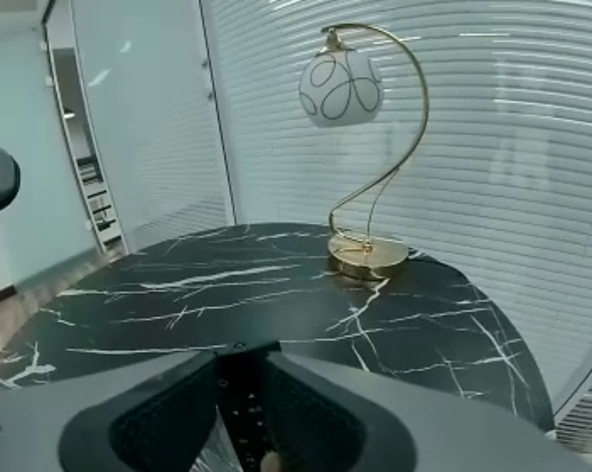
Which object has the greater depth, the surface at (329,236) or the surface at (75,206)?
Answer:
The surface at (75,206).
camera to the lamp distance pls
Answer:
Roughly 32.8 cm.
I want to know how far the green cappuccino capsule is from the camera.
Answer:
Not in view.
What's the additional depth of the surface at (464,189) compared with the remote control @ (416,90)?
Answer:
No remote control in this image.
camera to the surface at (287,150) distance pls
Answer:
Roughly 64.4 cm.
